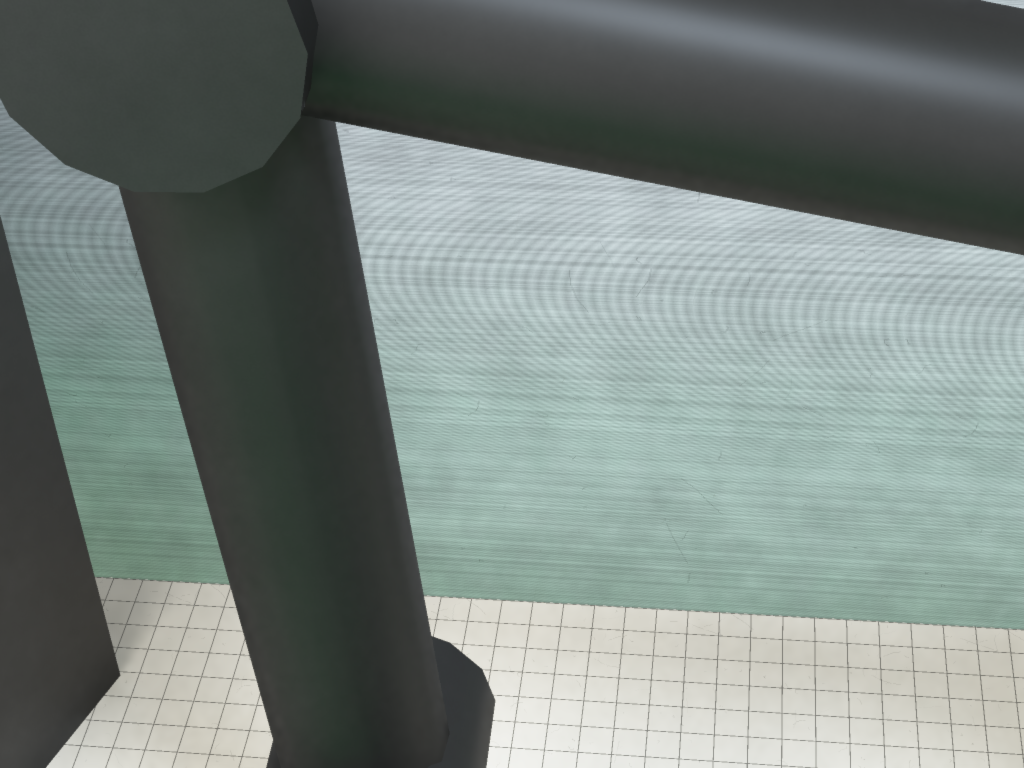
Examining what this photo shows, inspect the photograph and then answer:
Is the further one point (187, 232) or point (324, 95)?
point (187, 232)

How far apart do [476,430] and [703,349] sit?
0.188 metres

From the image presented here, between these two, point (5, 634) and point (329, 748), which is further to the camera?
point (5, 634)

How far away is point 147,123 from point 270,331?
103 millimetres

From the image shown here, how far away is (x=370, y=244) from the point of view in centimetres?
129.5

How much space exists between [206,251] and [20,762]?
22.93 inches

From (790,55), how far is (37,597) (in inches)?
26.37

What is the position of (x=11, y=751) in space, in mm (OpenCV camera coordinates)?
(-299, 220, 1112)

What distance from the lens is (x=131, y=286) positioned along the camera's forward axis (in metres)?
1.345

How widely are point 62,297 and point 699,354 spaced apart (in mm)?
465

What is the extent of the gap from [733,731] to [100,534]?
1.979 ft

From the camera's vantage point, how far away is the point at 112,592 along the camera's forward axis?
4.155 ft

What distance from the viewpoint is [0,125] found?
1.268m

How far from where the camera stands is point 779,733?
1148 mm

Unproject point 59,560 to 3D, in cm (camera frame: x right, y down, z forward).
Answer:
(-27.0, 10.5, 111.0)

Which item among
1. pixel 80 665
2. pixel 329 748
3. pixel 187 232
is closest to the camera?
pixel 187 232

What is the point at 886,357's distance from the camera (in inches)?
51.39

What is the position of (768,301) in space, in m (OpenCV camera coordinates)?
(0.177, -0.057, 1.286)

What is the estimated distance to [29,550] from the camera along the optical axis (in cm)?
107.8

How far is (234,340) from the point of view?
0.672 metres

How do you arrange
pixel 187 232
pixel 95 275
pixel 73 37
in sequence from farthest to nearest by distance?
pixel 95 275
pixel 187 232
pixel 73 37

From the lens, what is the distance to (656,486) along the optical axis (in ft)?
4.622

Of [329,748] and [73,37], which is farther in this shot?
[329,748]
